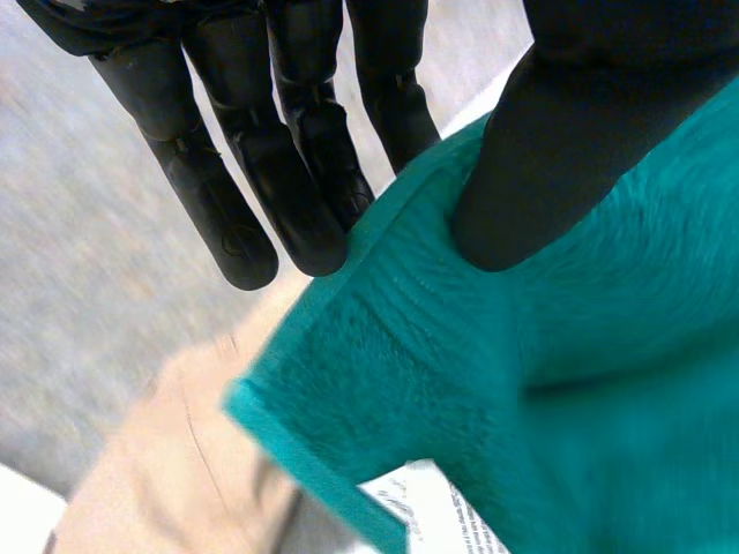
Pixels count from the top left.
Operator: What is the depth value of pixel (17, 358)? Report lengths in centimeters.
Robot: I'd say 54.2 centimeters.
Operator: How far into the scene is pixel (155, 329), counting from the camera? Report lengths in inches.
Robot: I'd estimate 23.9 inches.
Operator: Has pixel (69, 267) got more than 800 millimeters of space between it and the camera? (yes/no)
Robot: no
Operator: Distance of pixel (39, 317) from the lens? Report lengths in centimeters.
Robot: It's roughly 54.5 centimeters from the lens.
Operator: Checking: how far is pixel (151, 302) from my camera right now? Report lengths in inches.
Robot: Roughly 23.6 inches.
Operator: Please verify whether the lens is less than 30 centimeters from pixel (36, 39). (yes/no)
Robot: no
